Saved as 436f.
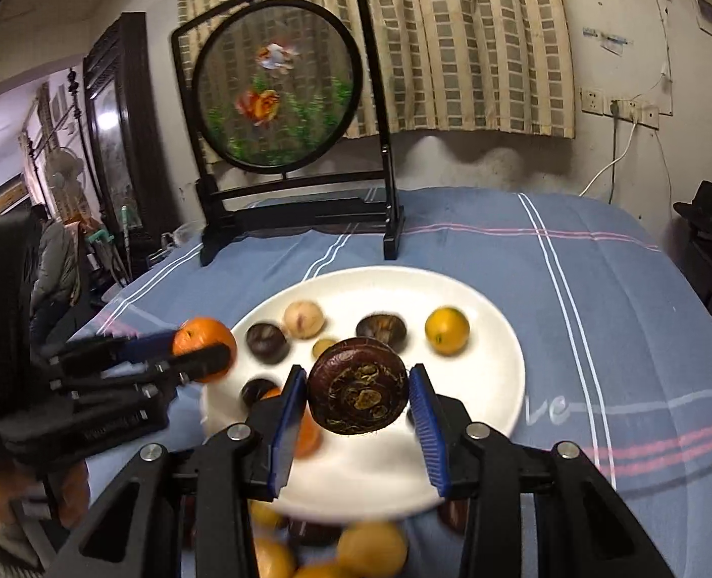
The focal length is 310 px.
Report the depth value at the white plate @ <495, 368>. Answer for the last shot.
around 21.7 cm
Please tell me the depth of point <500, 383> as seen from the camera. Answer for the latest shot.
around 20.2 cm
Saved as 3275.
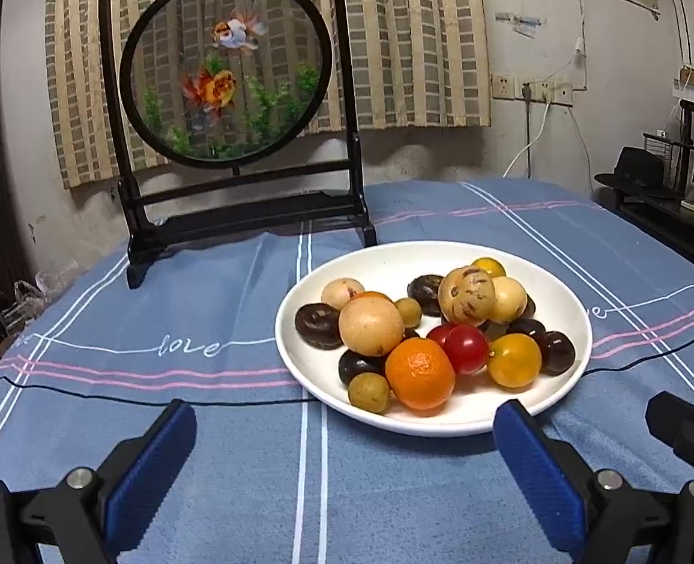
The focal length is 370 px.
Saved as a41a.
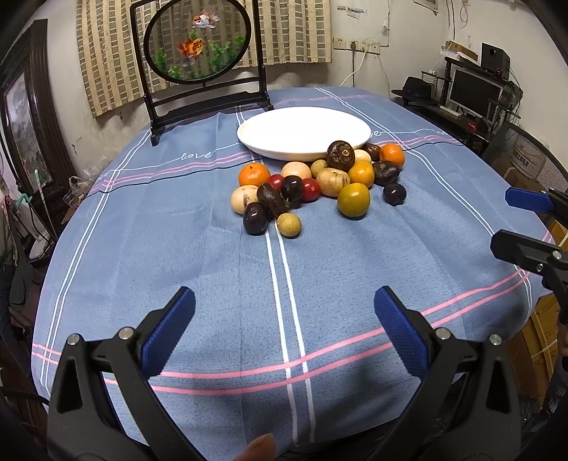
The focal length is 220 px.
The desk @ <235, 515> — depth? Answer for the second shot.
around 17.0 cm
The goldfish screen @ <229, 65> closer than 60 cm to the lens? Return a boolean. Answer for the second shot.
true
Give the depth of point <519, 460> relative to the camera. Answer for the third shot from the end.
around 6.5 cm
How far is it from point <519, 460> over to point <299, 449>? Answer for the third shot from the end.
around 15.6 cm
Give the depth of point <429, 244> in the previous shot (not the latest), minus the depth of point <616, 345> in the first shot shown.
19.0 cm
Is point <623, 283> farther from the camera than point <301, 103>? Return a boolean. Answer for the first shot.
false
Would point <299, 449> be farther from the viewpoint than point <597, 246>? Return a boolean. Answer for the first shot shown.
false
